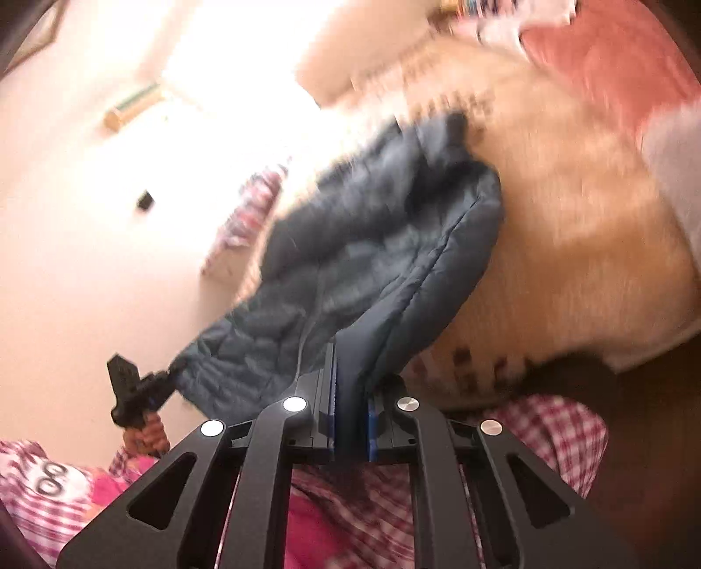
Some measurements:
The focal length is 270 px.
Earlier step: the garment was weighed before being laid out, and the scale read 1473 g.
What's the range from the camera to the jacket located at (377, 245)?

0.34 m

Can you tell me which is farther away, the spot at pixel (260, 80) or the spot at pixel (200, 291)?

The spot at pixel (260, 80)

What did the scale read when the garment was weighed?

1473 g

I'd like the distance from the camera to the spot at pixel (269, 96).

2.79 m

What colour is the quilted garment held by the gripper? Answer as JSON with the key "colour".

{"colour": "dark blue-grey"}

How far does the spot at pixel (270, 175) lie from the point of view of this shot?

2.04 m

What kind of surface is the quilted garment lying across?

A soft, bed-like surface

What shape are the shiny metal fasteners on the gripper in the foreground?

The shiny fasteners are round.

